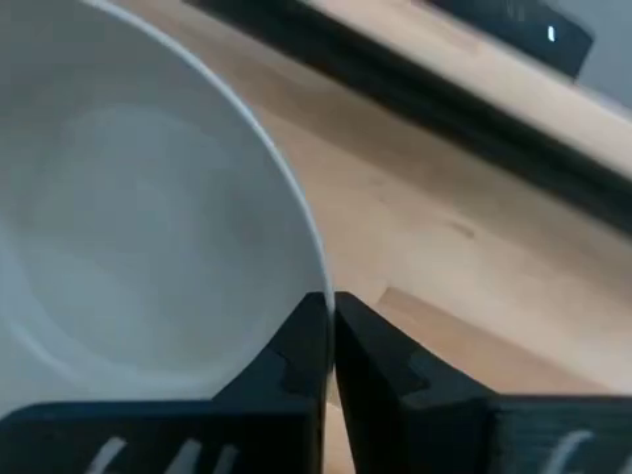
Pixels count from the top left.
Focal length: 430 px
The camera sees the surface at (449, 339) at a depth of 22.4 centimeters.
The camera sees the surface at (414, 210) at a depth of 21.4 centimeters.
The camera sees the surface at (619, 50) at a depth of 18.9 centimeters.
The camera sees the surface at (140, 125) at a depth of 12.4 centimeters.
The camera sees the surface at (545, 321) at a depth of 21.9 centimeters.
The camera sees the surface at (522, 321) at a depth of 22.0 centimeters.
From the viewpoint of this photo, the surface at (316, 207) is 21.5 centimeters away.
